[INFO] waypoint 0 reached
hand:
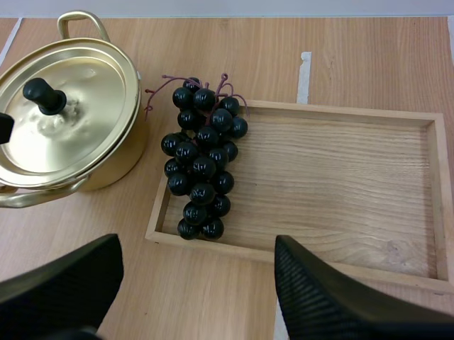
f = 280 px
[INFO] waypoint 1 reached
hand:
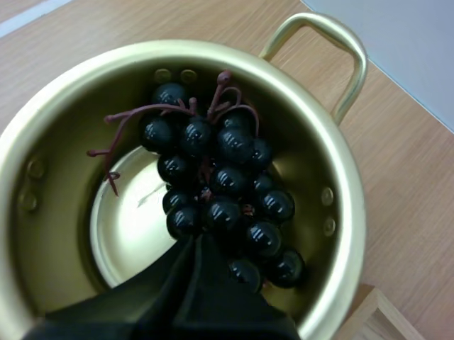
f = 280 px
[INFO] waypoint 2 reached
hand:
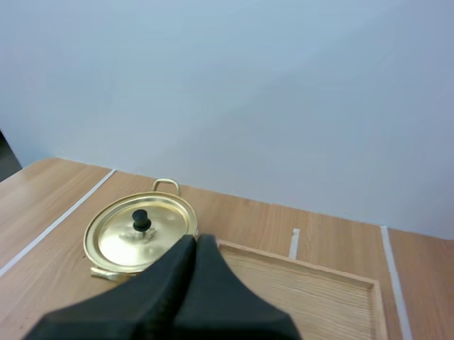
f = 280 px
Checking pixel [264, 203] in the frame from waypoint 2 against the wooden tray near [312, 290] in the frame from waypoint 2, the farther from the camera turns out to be pixel [264, 203] in the frame from waypoint 2.
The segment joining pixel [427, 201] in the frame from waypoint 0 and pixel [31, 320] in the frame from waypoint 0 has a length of 11 inches.
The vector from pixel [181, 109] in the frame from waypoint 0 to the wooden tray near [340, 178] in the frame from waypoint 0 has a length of 7 inches.
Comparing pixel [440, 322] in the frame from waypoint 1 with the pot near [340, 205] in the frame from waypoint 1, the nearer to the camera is the pot near [340, 205] in the frame from waypoint 1.
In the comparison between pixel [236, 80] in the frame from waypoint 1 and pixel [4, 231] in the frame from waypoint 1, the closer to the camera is pixel [4, 231] in the frame from waypoint 1.
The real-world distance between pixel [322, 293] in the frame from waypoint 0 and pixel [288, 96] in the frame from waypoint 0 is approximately 11 inches.
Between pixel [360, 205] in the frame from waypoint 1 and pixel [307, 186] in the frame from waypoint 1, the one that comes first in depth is pixel [360, 205] in the frame from waypoint 1.
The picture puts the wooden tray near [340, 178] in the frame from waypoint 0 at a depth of 10 inches.
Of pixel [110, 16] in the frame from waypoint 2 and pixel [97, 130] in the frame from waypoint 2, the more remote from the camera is pixel [97, 130] in the frame from waypoint 2.
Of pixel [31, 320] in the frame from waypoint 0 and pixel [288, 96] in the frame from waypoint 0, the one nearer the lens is pixel [31, 320] in the frame from waypoint 0.
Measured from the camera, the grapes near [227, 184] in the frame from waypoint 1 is 5 inches away.
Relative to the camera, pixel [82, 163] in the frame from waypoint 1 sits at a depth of 6 inches.
